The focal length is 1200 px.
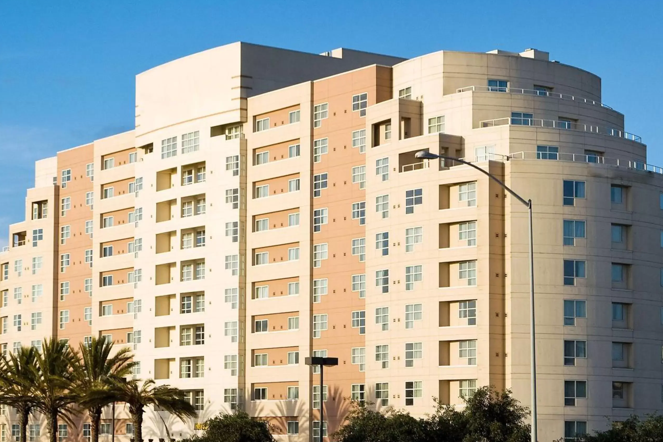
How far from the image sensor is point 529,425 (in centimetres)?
7567

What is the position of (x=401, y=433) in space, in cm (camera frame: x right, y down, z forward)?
(434, 1310, 7414)

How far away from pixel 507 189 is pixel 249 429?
39.2 metres

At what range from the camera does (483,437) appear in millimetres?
72847

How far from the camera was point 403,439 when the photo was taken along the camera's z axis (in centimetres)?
7352

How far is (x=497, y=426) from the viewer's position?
7266 centimetres

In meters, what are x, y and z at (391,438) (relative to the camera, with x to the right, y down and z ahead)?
(3.70, 13.42, 74.21)

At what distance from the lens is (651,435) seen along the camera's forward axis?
72126 mm

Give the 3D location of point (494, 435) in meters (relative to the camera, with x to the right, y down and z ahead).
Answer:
(9.81, 12.92, 72.47)

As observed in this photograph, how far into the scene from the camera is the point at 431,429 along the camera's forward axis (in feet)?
247

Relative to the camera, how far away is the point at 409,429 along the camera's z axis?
74.6m

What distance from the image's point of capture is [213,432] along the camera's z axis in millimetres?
79297

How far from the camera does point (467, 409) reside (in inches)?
2939

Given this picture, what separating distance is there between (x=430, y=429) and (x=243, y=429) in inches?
506

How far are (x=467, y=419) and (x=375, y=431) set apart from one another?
19.1 ft
